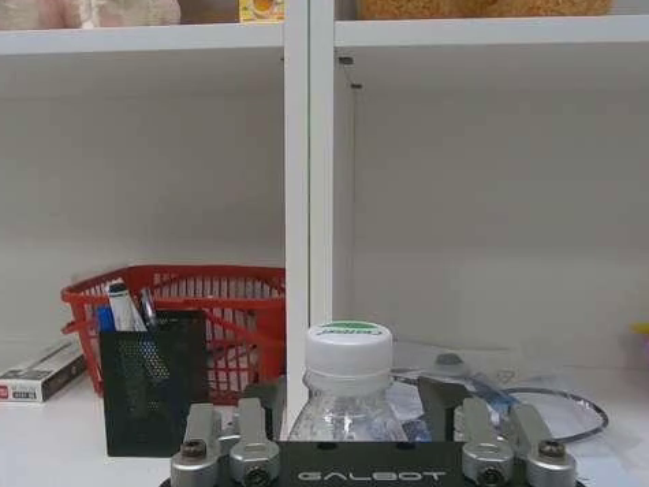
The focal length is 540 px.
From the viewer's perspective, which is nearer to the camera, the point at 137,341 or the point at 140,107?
the point at 137,341

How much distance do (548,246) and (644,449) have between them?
0.838 feet

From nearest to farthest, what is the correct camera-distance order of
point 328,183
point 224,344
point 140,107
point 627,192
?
point 328,183, point 224,344, point 627,192, point 140,107

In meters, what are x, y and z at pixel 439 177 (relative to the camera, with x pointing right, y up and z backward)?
(0.137, 0.078, -0.643)

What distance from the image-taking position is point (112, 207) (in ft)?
2.289

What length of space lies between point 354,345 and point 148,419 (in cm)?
31.3

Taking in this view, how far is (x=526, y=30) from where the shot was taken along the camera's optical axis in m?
0.388

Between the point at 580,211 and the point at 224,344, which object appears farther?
the point at 580,211

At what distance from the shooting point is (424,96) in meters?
0.632

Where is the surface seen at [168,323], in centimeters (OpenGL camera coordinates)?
(-14.0, -7.2, -47.9)

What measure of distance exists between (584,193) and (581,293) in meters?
0.120

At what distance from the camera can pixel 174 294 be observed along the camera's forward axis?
2.252 ft

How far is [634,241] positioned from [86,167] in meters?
0.681

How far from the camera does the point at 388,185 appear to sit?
0.652 metres

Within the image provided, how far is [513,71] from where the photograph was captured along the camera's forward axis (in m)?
0.489

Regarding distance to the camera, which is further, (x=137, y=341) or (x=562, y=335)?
(x=562, y=335)

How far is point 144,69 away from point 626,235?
556mm

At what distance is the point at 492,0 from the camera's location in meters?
0.487

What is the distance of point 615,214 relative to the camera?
24.56 inches

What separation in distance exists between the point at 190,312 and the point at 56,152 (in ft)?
1.159

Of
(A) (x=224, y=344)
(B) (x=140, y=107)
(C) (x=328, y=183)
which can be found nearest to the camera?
(C) (x=328, y=183)

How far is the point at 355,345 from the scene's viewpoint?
184 mm

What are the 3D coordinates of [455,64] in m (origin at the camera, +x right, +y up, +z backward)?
(0.112, 0.152, -0.465)
